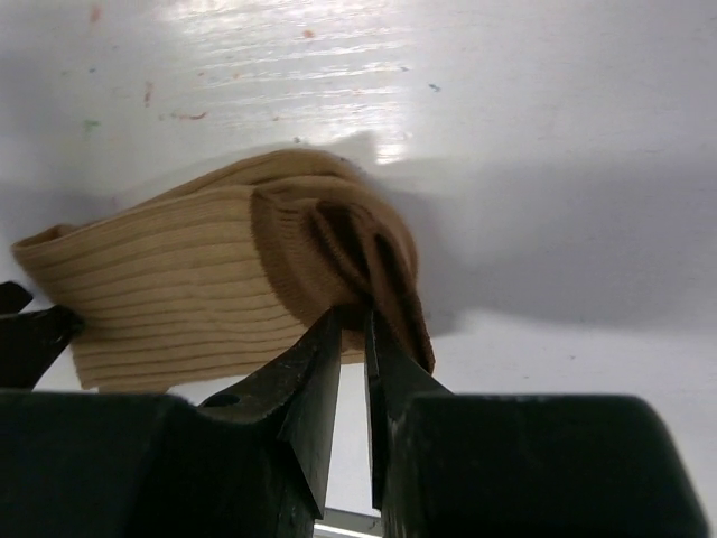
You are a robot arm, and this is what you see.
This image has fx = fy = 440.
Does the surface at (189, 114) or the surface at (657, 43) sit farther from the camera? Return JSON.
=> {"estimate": "surface at (189, 114)"}
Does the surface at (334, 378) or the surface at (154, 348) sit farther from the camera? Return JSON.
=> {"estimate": "surface at (154, 348)"}
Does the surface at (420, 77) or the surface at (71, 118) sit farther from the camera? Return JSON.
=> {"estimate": "surface at (71, 118)"}
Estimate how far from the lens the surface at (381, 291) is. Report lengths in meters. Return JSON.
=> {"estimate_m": 0.144}
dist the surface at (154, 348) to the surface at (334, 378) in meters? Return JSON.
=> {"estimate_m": 0.100}
